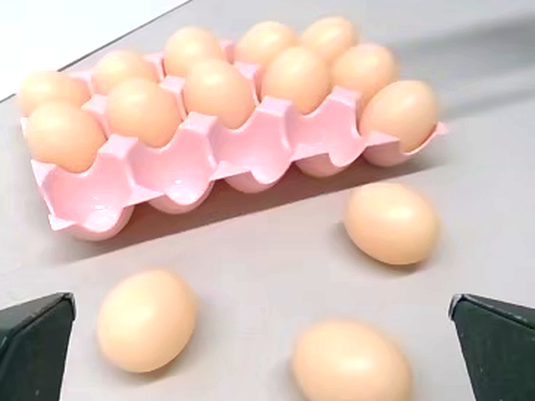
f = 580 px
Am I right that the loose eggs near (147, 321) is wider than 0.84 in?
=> Yep
